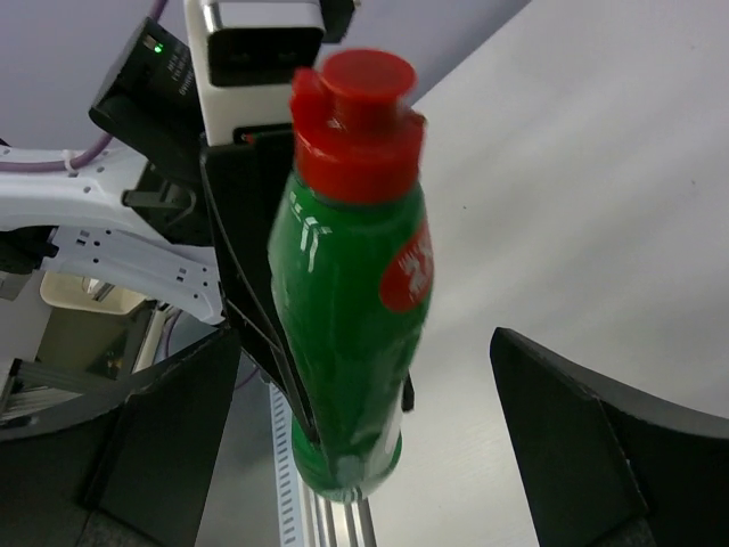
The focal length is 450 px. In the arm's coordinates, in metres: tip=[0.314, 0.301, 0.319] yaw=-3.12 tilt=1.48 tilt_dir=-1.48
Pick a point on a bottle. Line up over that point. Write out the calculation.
Bottle: at (350, 255)
Where the gripper would land: (363, 336)
Error right in the image ≈ 0.028 m (as if seen from straight overhead; perspective puts the point's pixel left of the landing spot)
Error up in the image ≈ -0.003 m
Image right, in the arm's axes = (cos(yaw), sin(yaw)) = (cos(-3.12), sin(-3.12)) = (-1.000, -0.022)
Image up, in the arm's axes = (-sin(yaw), cos(yaw)) = (0.022, -1.000)
Move = error right × image right + error up × image up = 0.028 × (-1.000, -0.022) + (-0.003) × (0.022, -1.000) = (-0.028, 0.002) m
Goal = tip + move = (0.314, 0.301) + (-0.028, 0.002) = (0.286, 0.303) m
Length of the move = √((-0.028)² + 0.002²) = 0.028 m
Already lined up (within 0.02 m)? 0.028 ≥ 0.02, so no
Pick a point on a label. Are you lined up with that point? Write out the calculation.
Label: at (406, 284)
Where the gripper would land: (363, 336)
Error right in the image ≈ 0.034 m
Error up in the image ≈ -0.005 m (as if seen from straight overhead; perspective puts the point's pixel above the landing spot)
Image right, in the arm's axes = (cos(yaw), sin(yaw)) = (cos(-3.12), sin(-3.12)) = (-1.000, -0.022)
Image up, in the arm's axes = (-sin(yaw), cos(yaw)) = (0.022, -1.000)
Move = error right × image right + error up × image up = 0.034 × (-1.000, -0.022) + (-0.005) × (0.022, -1.000) = (-0.034, 0.004) m
Goal = tip + move = (0.314, 0.301) + (-0.034, 0.004) = (0.280, 0.305) m
Length of the move = √((-0.034)² + 0.004²) = 0.034 m
Lined up (within 0.02 m)? 0.034 ≥ 0.02, so no
